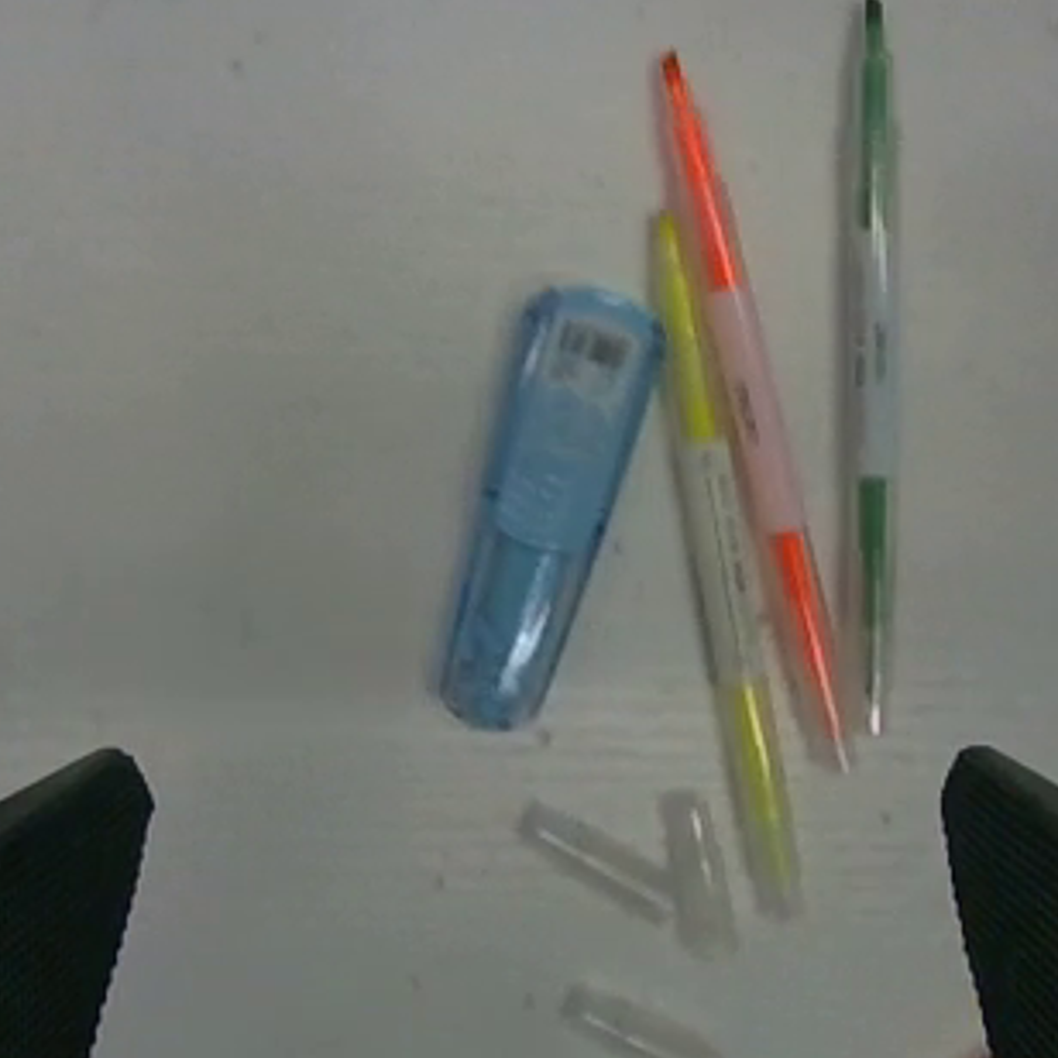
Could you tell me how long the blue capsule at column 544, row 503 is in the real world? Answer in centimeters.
8.5 cm
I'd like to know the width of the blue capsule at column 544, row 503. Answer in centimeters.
2.5 cm
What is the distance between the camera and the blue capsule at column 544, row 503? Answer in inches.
9.8 in
